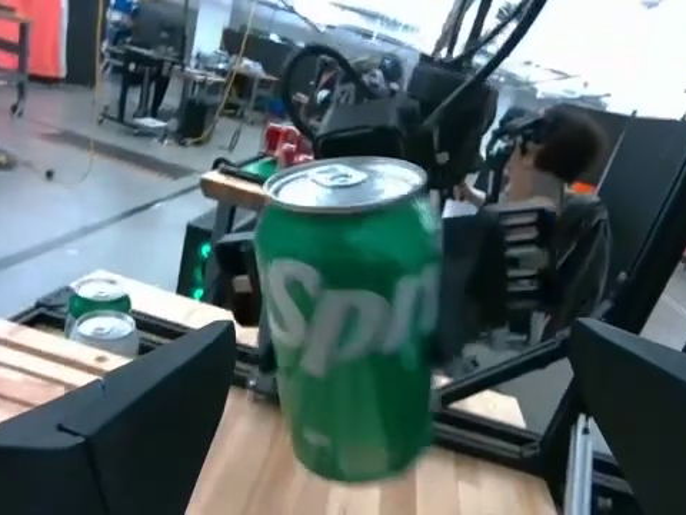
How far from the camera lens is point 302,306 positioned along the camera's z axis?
147 mm

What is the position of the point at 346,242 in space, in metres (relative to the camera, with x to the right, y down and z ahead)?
(0.001, -0.004, 0.139)

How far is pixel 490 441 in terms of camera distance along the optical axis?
0.646 meters

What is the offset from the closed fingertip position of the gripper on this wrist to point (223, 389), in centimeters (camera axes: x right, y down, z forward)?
(-4.1, 0.9, -0.8)

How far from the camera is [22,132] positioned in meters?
4.320

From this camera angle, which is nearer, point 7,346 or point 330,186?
point 330,186

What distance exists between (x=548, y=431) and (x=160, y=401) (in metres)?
0.651

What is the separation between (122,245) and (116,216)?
48.2cm

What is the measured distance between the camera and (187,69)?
5072 millimetres

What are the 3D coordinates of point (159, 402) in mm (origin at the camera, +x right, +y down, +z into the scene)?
(-29, 23, 75)

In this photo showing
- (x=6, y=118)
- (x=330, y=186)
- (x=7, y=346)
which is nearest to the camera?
(x=330, y=186)

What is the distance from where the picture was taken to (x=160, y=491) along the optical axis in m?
0.077

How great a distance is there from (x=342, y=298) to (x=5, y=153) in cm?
434.0

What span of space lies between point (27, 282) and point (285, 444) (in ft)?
7.187

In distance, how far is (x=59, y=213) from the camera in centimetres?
302.7

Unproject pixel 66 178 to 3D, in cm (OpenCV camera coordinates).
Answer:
(-209.3, -60.0, 359.0)

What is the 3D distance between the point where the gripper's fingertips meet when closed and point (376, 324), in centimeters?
3.9

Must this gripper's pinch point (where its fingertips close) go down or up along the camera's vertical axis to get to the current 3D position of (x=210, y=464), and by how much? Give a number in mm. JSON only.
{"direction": "down", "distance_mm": 205}

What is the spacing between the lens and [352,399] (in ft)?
0.513

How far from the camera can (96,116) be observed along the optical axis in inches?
210.24

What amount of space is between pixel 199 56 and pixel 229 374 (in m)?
5.630

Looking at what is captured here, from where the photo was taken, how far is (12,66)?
15.843 ft

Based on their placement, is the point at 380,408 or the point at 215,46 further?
the point at 215,46

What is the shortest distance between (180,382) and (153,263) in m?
2.822

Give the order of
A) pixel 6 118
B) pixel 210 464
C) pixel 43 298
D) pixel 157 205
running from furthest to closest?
pixel 6 118 → pixel 157 205 → pixel 43 298 → pixel 210 464

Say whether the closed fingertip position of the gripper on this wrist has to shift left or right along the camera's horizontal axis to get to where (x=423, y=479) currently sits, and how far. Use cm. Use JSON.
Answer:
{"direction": "right", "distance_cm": 8.4}

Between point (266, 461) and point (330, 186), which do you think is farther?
point (266, 461)
